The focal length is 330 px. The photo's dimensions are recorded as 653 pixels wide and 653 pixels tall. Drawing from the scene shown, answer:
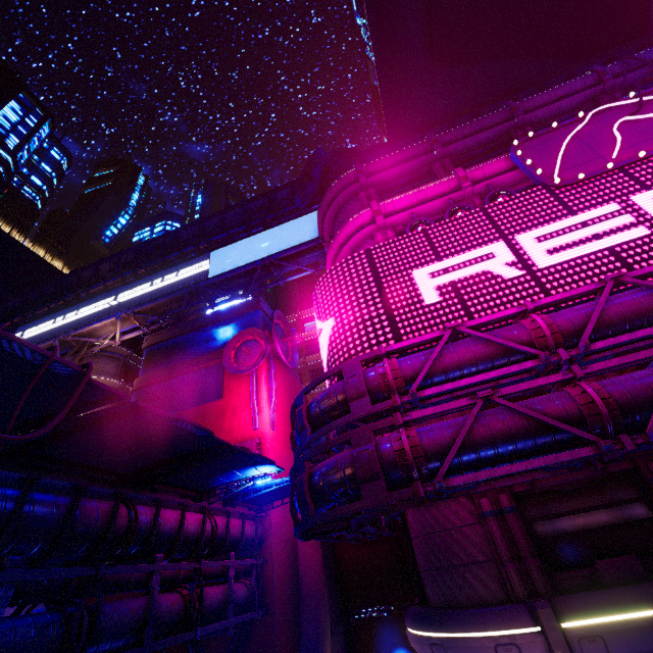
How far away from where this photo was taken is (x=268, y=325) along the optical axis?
31.5 meters

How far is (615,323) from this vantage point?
988 cm

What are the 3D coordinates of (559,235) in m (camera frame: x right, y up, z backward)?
(9.62, 3.77, -13.48)

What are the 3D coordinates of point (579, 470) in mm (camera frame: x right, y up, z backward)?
(7511, -4294, -9711)

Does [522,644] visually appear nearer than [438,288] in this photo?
Yes

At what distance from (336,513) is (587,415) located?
285 inches

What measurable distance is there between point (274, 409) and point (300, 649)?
1366cm

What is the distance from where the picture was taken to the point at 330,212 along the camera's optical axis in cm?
2336

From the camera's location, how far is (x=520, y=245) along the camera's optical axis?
45.3 feet

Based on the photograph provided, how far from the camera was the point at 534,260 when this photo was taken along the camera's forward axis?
43.3ft

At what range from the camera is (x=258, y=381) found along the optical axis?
25.7m

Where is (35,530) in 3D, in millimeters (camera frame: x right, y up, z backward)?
(-7967, -5567, -8930)

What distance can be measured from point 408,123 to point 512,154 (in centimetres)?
4147

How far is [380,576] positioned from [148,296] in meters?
31.7

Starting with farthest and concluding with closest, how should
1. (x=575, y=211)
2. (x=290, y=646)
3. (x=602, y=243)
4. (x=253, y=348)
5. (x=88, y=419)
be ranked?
1. (x=253, y=348)
2. (x=290, y=646)
3. (x=575, y=211)
4. (x=602, y=243)
5. (x=88, y=419)

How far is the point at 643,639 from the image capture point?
7.73m

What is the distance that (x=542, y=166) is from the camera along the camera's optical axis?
51.8 feet

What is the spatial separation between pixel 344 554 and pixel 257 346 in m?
16.1

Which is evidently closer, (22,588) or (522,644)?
(522,644)

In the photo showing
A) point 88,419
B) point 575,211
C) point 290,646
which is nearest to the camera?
point 88,419

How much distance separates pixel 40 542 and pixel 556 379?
49.2 feet

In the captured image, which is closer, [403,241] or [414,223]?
[403,241]

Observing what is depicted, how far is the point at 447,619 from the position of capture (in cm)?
962
